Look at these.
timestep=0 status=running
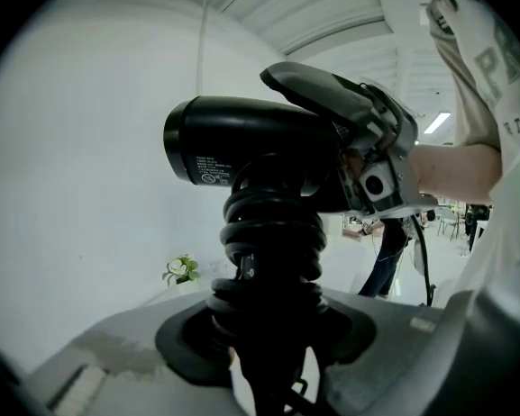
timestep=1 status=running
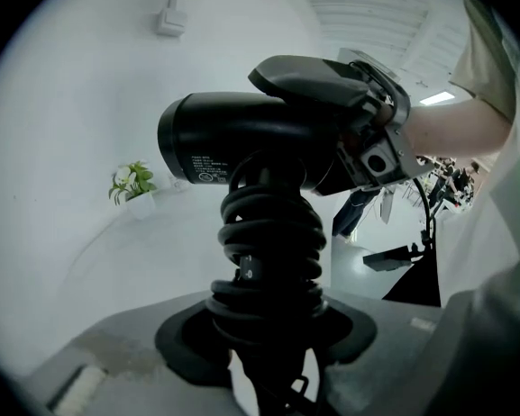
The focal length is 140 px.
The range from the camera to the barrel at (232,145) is 93 mm.
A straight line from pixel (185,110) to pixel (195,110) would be 13 mm long.
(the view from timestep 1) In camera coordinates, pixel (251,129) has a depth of 87 mm.
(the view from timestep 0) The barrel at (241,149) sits 98 mm from the camera.
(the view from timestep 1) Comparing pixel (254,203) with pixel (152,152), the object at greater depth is pixel (152,152).
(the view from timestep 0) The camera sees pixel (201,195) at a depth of 540 mm.
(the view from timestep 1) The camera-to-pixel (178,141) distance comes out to 88 mm.
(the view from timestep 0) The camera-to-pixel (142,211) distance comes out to 375 mm.
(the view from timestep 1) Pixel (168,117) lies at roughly 96 mm from the camera.
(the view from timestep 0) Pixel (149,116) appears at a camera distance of 362 mm.
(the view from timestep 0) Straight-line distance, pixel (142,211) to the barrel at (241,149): 476 mm.
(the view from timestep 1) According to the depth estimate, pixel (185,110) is 100 mm from the camera.
